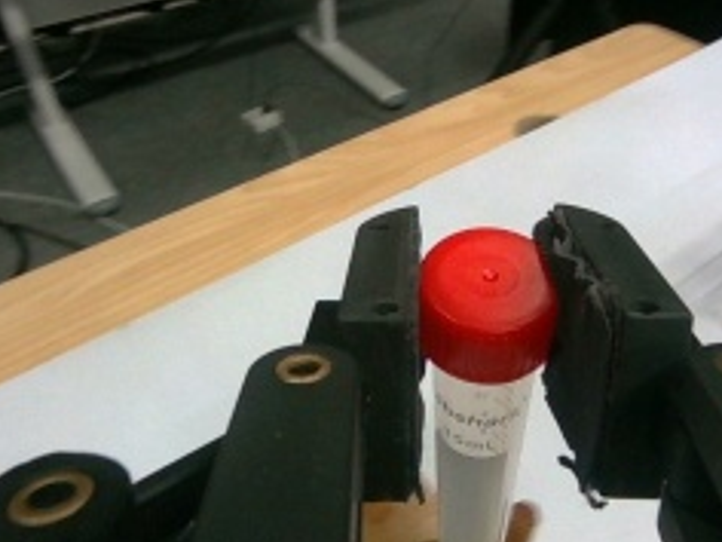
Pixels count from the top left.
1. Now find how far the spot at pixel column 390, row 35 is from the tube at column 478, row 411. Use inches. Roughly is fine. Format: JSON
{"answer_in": 79}
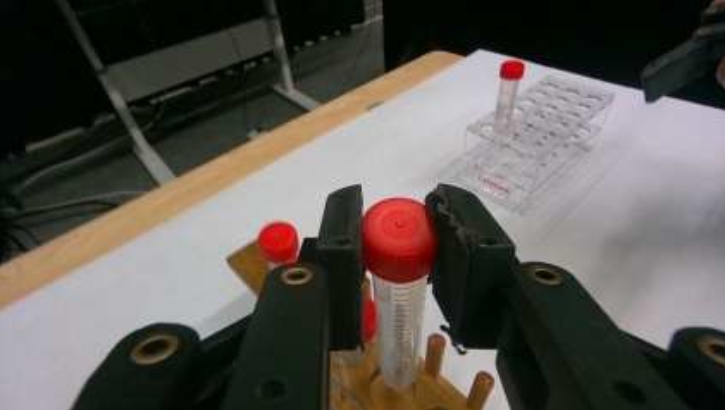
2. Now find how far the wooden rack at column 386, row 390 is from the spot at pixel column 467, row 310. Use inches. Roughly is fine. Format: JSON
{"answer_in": 5}
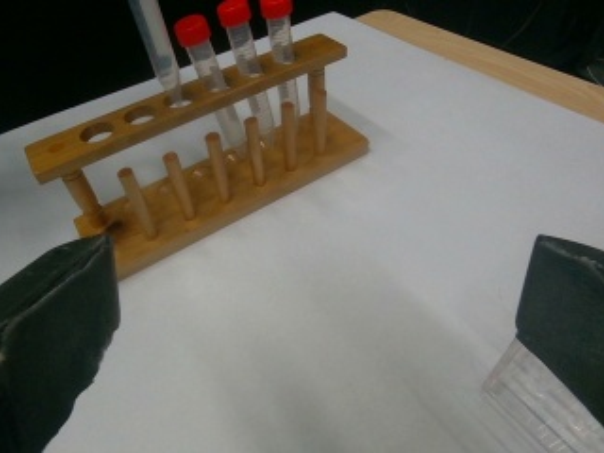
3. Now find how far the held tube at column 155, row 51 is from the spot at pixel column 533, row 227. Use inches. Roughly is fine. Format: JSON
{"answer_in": 11}
